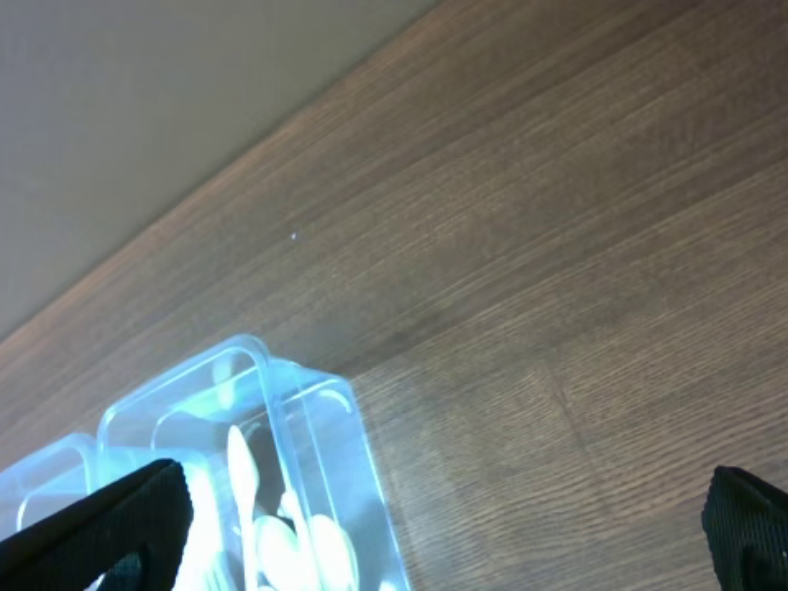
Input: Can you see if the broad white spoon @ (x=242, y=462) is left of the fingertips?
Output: yes
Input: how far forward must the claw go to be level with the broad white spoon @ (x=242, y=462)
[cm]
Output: 22.3cm
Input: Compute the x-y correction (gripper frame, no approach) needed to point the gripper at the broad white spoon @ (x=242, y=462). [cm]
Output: left 14.8cm; down 19.6cm
